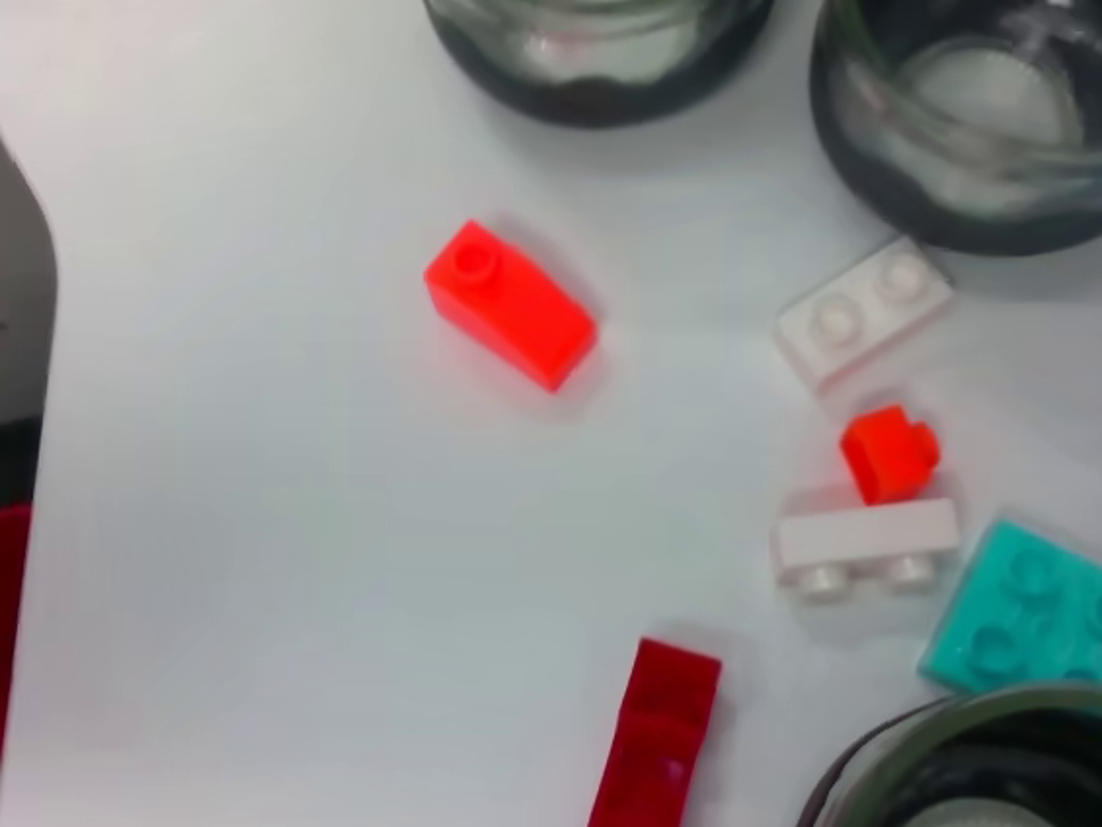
Which of the bright red block near x=513, y=303 or the dark red block near x=646, y=808 would a wiper moving upward from the image's bottom border reach sooner? the dark red block
If you pan a magnifier upward starting at the photo's bottom edge, which of the bright red block near x=513, y=303 or the dark red block near x=646, y=808 does it pass over first? the dark red block
